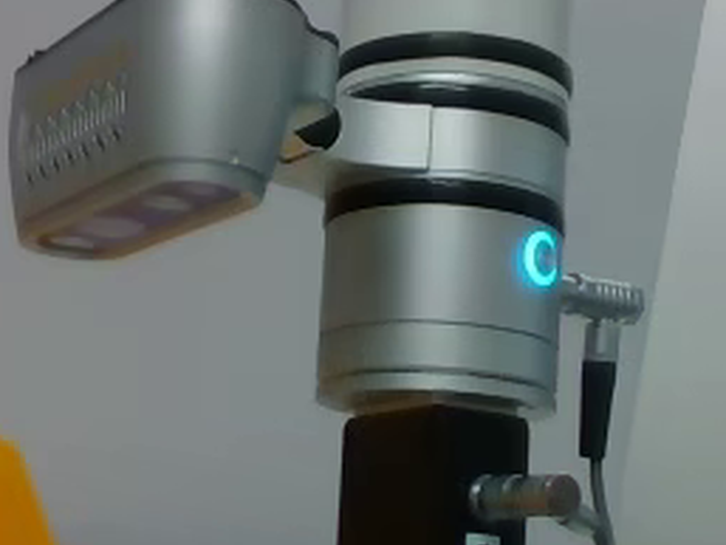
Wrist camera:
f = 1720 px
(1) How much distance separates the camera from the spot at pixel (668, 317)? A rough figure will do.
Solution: About 2869 millimetres.
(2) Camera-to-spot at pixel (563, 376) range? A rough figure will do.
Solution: About 888 millimetres.
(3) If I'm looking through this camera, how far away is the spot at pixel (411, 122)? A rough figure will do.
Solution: About 370 millimetres.
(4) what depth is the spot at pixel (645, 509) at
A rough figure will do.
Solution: About 2895 millimetres.
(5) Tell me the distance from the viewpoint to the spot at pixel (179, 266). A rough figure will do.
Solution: About 891 millimetres.
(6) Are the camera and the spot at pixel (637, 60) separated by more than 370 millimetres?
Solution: Yes.
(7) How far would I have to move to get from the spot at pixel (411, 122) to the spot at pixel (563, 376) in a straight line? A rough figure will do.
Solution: About 533 millimetres.
